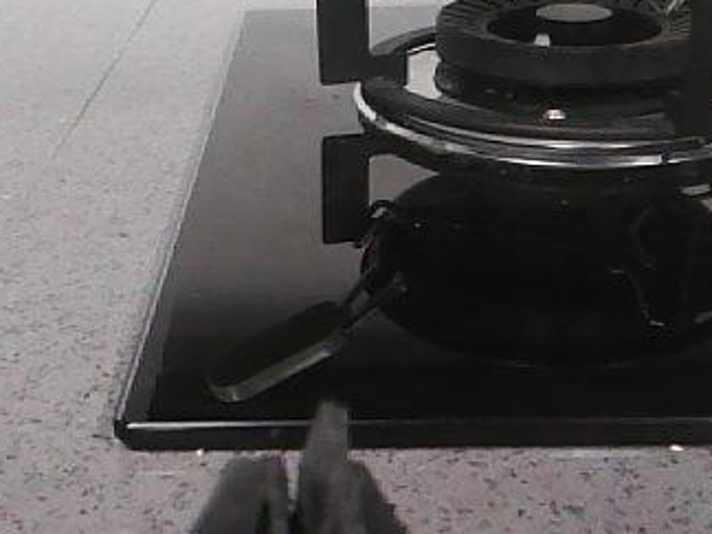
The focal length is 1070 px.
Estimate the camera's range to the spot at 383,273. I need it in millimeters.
Relative to the camera, the spot at 383,273 sits at a depth of 317 millimeters.

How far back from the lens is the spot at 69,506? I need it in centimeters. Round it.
From the viewpoint of this photo, the spot at 69,506 is 23 centimeters away.

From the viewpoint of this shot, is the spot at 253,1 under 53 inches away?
Yes.

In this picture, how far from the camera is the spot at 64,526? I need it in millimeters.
Looking through the camera, the spot at 64,526 is about 220 millimeters away.

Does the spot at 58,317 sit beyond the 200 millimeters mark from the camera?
Yes.

